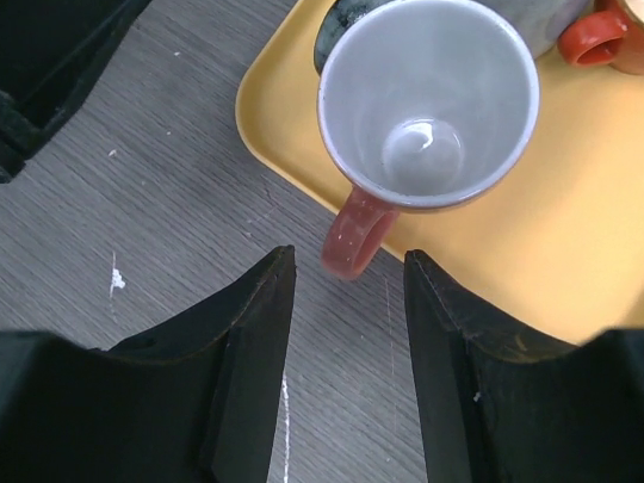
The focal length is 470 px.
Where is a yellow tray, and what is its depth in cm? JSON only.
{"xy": [588, 239], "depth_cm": 21.4}
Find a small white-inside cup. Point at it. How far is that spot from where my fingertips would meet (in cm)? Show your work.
Where the fingertips would meet: pixel (348, 258), depth ≈ 14.9 cm
Small white-inside cup: pixel (428, 86), depth ≈ 20.1 cm
Forward = object depth - fingertip depth = 20.1 - 14.9 = 5.2 cm
Right of the fingertips ≈ 3.4 cm
Down from the fingertips ≈ -6.7 cm
Straight-line distance = sqrt(forward^2 + right^2 + down^2) = sqrt(5.2^2 + 3.4^2 + (-6.7)^2) = 9.1 cm
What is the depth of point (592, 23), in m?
0.18
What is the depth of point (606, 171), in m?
0.22
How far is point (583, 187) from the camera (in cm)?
21.7
